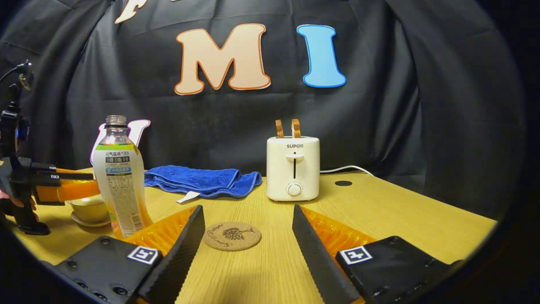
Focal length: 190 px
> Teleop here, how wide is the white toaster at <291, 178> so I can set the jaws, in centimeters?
12.5 centimeters
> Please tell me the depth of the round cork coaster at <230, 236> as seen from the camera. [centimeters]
Close to 26.8 centimeters.
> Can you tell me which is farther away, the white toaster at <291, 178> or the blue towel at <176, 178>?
I think the blue towel.
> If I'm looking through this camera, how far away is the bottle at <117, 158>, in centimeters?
I'd estimate 17.0 centimeters.
